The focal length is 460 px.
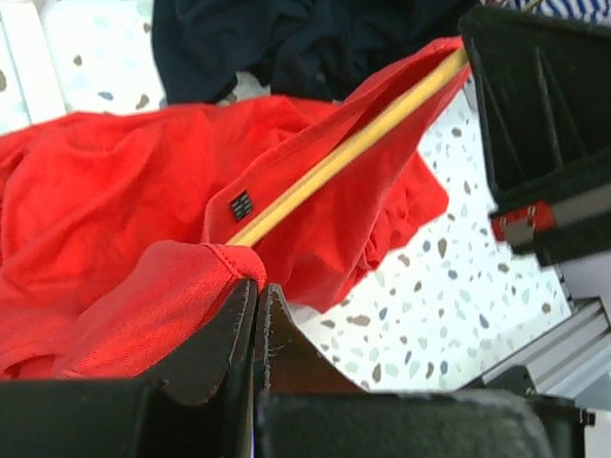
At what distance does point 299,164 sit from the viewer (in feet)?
0.716

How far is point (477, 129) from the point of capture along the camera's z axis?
0.672 m

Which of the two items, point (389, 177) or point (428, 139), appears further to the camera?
point (428, 139)

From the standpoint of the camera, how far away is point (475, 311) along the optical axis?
0.598 m

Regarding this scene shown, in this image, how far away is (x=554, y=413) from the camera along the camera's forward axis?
0.433 m

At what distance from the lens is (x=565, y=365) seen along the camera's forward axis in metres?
0.645

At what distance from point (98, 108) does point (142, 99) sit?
0.143 feet

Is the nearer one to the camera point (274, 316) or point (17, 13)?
point (274, 316)

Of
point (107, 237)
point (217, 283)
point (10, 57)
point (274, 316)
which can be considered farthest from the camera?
point (10, 57)

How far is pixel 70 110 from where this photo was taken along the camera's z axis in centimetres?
41.9

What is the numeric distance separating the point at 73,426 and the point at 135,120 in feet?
1.326

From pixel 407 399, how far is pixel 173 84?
47.7cm

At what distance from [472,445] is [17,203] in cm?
38.5

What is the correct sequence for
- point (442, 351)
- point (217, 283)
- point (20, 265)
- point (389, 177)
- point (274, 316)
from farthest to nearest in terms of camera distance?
point (442, 351)
point (20, 265)
point (389, 177)
point (217, 283)
point (274, 316)

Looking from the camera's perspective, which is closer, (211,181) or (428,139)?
(211,181)

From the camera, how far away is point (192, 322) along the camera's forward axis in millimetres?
159

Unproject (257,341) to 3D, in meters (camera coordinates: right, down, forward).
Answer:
(-0.010, 0.023, 0.095)

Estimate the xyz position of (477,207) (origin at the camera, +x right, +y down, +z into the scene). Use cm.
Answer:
(23.4, -3.0, 63.8)

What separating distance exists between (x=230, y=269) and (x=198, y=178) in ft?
0.927

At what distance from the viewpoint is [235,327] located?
10.1 centimetres

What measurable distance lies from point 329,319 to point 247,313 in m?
0.397

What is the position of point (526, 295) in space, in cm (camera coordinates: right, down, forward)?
(30.4, 9.2, 64.6)

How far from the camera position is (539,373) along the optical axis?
621mm
